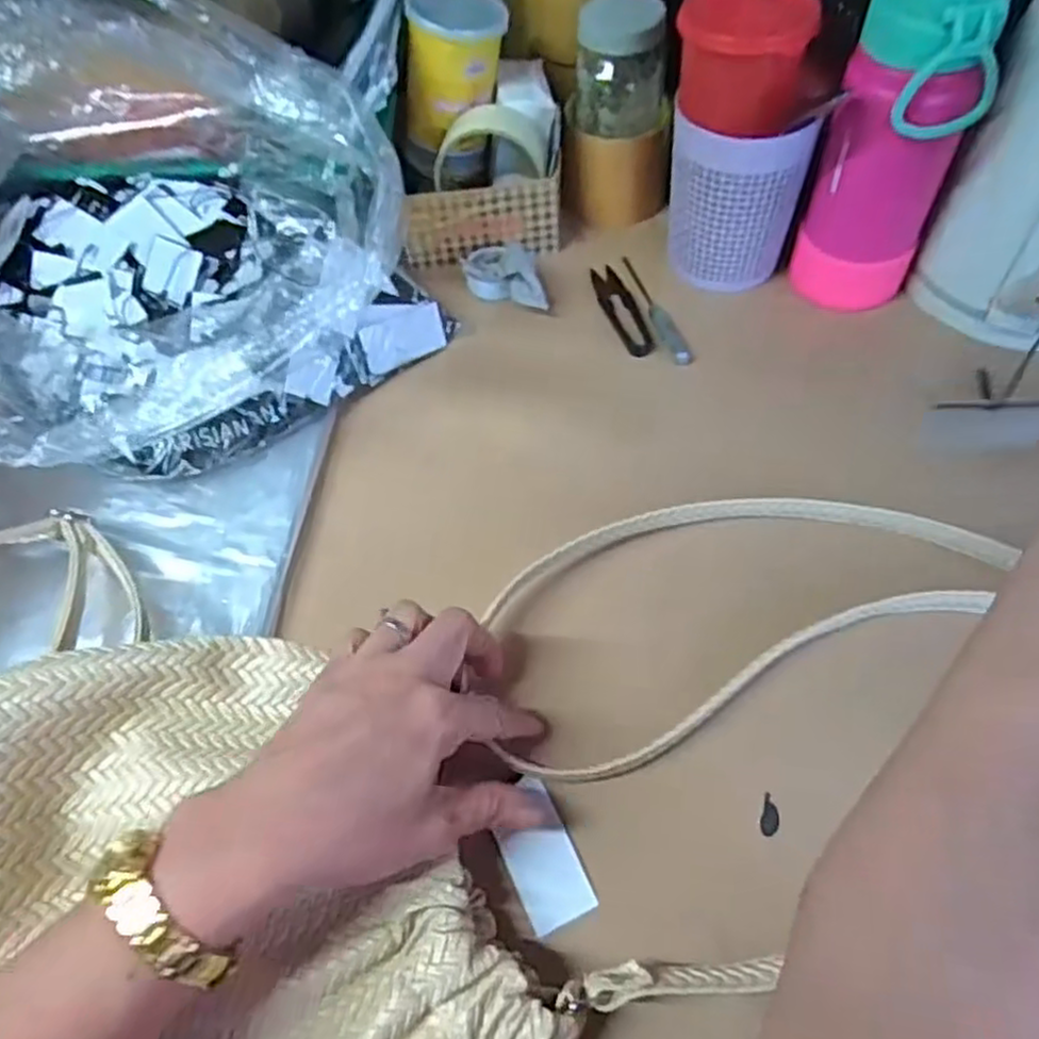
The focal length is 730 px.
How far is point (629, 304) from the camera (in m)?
0.53
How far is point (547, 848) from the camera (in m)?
0.34
